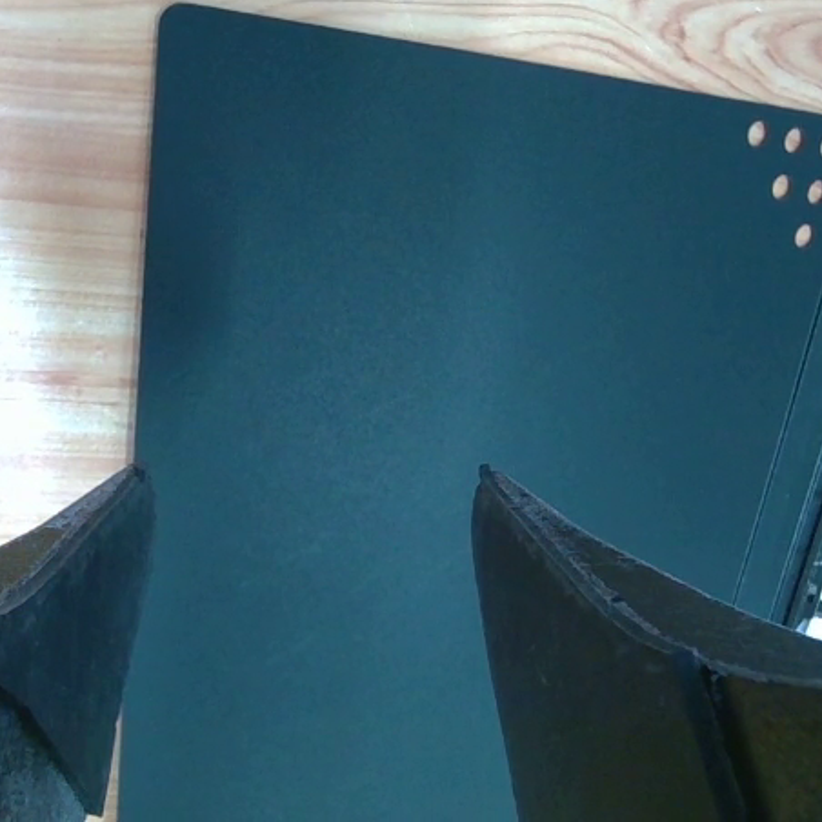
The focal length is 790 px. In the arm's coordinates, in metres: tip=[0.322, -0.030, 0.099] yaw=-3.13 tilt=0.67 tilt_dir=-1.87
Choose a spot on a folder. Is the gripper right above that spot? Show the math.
Folder: at (548, 271)
Going straight down, the gripper lands at: (242, 376)
Error right in the picture ≈ 0.097 m
Error up in the picture ≈ 0.030 m
Picture right, in the arm's axes = (cos(yaw), sin(yaw)) = (cos(-3.13), sin(-3.13)) = (-1.000, -0.012)
Picture up, in the arm's axes = (-sin(yaw), cos(yaw)) = (0.012, -1.000)
Move = error right × picture right + error up × picture up = 0.097 × (-1.000, -0.012) + 0.030 × (0.012, -1.000) = (-0.097, -0.031) m
Target = tip + move = (0.322, -0.030) + (-0.097, -0.031) = (0.225, -0.061) m
Length of the move = √((-0.097)² + (-0.031)²) = 0.102 m
Lined up (within 0.02 m)? 0.102 ≥ 0.02, so no
